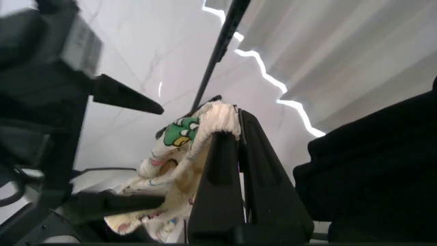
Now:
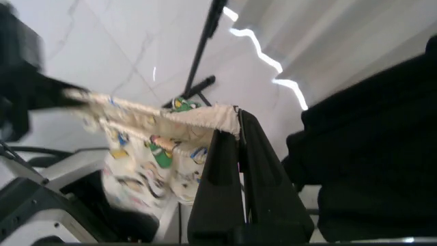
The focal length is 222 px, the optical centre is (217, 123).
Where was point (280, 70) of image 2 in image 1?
[284, 91]
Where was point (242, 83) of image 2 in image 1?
[247, 103]
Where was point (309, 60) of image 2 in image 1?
[314, 82]
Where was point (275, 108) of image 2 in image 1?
[280, 129]
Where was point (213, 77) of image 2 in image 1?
[219, 96]
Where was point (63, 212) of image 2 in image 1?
[72, 238]
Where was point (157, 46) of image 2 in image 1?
[165, 66]
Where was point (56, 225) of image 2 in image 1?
out of view
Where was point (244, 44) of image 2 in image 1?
[249, 64]
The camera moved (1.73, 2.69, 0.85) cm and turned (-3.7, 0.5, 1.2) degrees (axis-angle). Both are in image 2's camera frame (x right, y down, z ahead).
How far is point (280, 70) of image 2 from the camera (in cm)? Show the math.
Same point in image 1: (284, 91)
Lens distortion: small
Corrected for the turn = (284, 91) rotated by (3.7, -0.5, -1.2) degrees = (282, 75)
Shift in y = 75 − 70 = 5 px, too small to triangulate
Depth by eye ≈ 131.8 cm
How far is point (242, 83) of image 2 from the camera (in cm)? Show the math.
Same point in image 1: (247, 103)
Lens distortion: small
Corrected for the turn = (247, 103) rotated by (3.7, -0.5, -1.2) degrees = (245, 88)
Shift in y = 88 − 83 = 5 px, too small to triangulate
Depth by eye ≈ 125.5 cm
